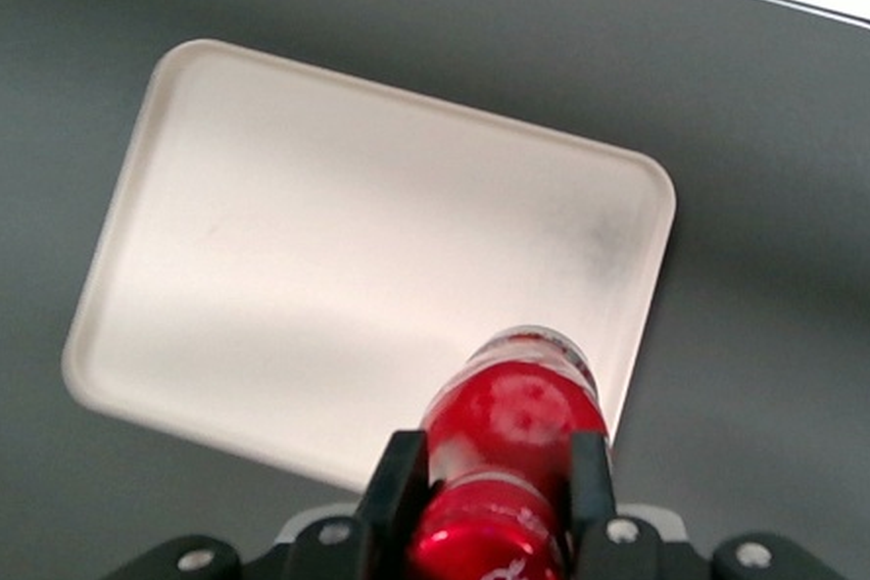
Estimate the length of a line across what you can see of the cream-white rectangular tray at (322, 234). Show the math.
Actual span ≈ 38.4 cm
Edge pixels: (108, 217), (633, 358)
Span in pixels = sqrt((633 - 108)^2 + (358 - 217)^2) = 544 px
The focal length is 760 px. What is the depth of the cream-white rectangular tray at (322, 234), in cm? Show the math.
Distance from the camera = focal length * actual span / span in pixels = 760 * 38.4 / 544 = 53.6 cm
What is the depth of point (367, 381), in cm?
51.7
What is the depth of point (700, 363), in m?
0.509
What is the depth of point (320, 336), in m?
0.523
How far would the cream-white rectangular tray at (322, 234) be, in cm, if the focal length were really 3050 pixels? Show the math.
Distance from the camera = focal length * actual span / span in pixels = 3050 * 38.4 / 544 = 215.3 cm
